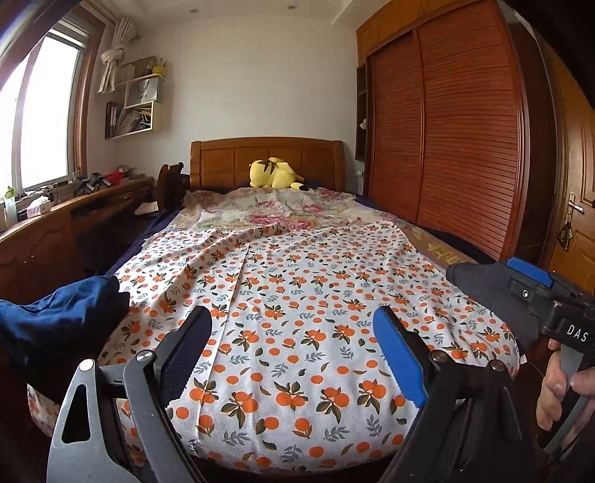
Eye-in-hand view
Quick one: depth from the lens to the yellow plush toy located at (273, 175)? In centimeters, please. around 171.4 centimeters
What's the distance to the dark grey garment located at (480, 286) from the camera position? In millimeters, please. around 456 millimeters
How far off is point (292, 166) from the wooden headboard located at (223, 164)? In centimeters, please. around 59.5 centimeters
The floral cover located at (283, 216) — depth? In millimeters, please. around 1268 millimeters
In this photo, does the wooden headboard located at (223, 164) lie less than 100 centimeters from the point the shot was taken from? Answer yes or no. no
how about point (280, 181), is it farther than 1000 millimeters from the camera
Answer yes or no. yes
